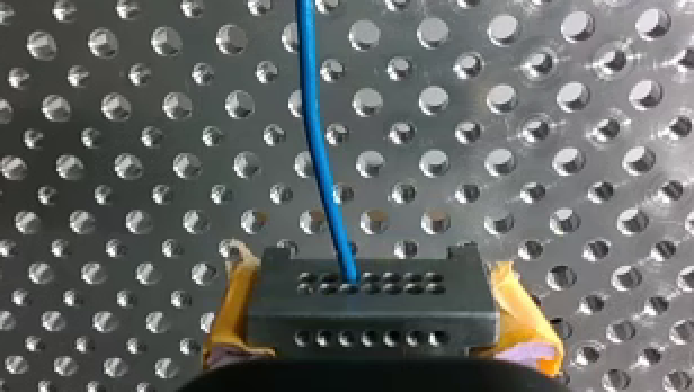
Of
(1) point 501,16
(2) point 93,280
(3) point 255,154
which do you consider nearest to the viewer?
(1) point 501,16

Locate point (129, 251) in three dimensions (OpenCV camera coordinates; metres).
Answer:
(-0.075, 0.019, 0.237)

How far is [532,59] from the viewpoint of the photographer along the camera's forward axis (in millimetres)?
198

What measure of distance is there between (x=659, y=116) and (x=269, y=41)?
0.380 ft

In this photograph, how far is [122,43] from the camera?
207 millimetres

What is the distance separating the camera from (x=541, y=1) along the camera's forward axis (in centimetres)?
18.8

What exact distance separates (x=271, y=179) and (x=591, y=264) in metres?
0.106

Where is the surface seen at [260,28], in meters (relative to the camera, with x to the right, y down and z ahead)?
(-0.026, -0.050, 0.200)

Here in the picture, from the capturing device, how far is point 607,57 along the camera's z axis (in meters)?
0.191

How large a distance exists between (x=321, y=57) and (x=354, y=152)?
31mm

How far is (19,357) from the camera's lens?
264 mm

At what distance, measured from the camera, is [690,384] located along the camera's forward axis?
230 millimetres

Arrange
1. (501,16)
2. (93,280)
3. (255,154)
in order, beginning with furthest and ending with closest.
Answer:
1. (93,280)
2. (255,154)
3. (501,16)

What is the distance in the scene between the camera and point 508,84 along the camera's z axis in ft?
0.649

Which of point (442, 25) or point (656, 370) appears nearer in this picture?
point (442, 25)

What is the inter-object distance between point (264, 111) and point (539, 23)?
0.279 ft

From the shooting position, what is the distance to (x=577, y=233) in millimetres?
213

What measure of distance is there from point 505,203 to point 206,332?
0.116m

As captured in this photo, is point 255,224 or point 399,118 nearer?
point 399,118

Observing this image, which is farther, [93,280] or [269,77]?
[93,280]

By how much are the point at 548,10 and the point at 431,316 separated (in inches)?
4.58

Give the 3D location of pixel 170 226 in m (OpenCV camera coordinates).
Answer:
(-0.060, 0.010, 0.231)

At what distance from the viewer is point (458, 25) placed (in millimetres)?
193
